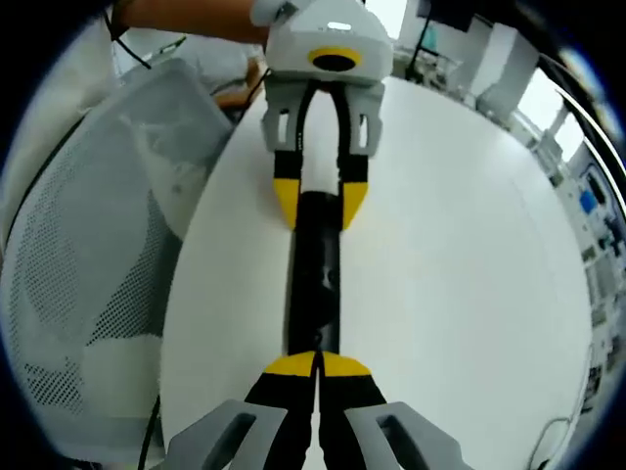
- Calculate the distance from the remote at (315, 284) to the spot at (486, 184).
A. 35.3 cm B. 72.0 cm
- A
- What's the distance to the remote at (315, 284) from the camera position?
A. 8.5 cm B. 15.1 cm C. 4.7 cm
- B
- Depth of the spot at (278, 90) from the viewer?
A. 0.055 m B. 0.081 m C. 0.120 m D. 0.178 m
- C
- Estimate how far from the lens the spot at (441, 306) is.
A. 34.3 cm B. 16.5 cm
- B
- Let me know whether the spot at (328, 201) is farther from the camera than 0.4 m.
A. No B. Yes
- A
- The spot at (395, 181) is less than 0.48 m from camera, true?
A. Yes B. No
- A
